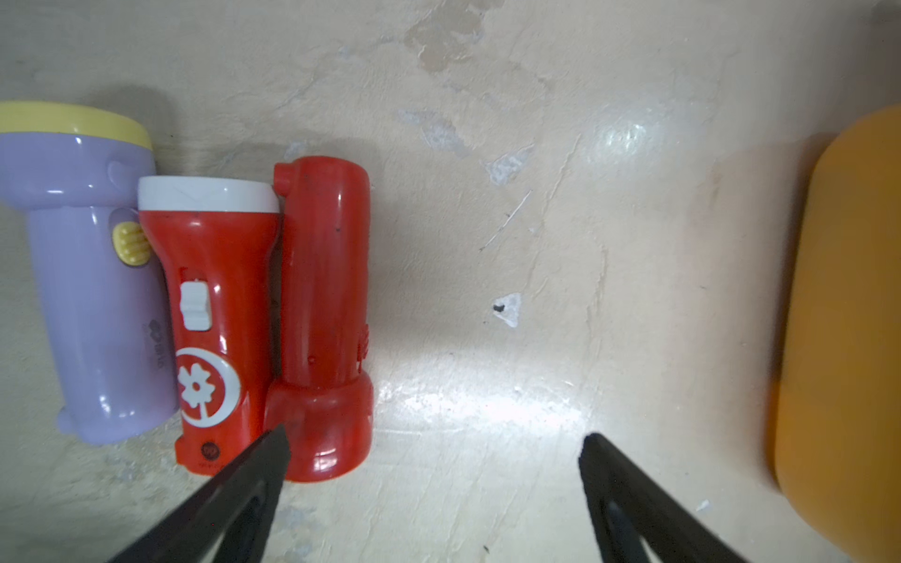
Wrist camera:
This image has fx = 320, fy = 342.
What distance is the white flower emblem at (197, 387) from the camera at?
a. 1.111 m b. 0.124 m c. 0.257 m d. 0.534 m

b

Relative to my gripper, is the white flower emblem at (197, 387) on the left or the right?
a. right b. left

b

